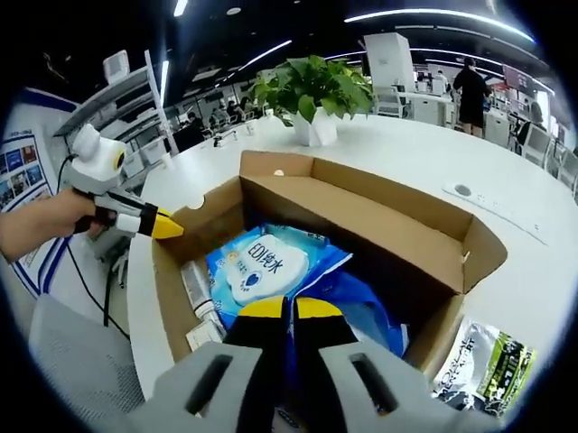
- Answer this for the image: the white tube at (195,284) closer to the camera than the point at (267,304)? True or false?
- False
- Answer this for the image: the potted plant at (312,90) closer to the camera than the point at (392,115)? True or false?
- True
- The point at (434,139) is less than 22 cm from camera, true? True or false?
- False
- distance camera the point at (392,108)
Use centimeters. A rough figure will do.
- Depth: 240 cm.
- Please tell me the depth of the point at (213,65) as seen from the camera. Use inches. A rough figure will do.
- It's about 159 in away.
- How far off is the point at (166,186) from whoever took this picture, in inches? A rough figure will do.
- 26 in.
